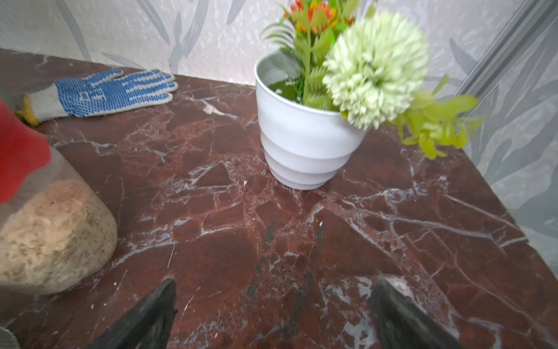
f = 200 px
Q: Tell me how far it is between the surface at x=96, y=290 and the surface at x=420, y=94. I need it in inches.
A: 11.4 inches
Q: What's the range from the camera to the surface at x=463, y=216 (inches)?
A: 9.7 inches
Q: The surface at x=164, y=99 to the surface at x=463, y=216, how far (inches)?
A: 18.6 inches
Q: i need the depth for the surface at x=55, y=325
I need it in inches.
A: 5.9 inches
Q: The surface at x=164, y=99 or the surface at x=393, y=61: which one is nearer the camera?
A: The surface at x=393, y=61
